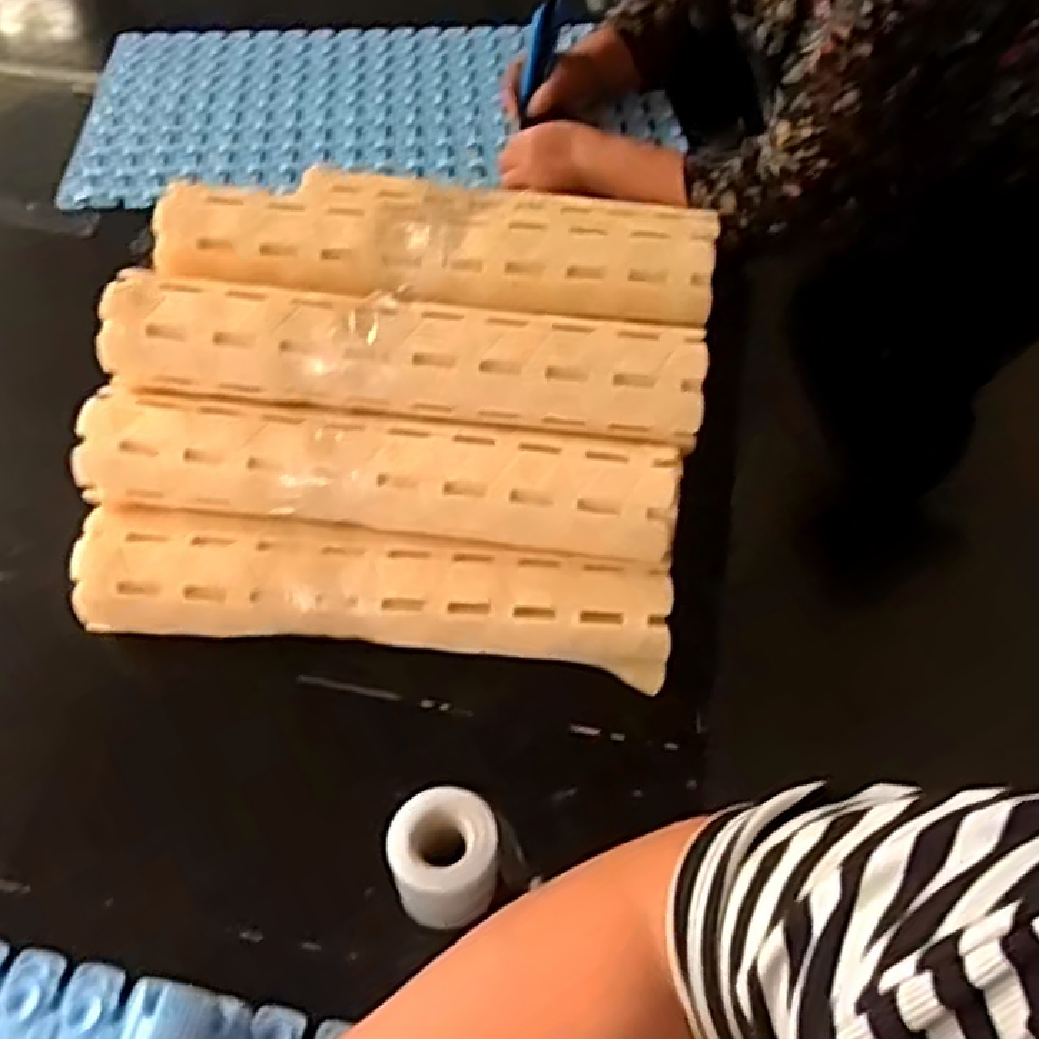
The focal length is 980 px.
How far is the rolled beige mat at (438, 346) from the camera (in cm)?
66.2
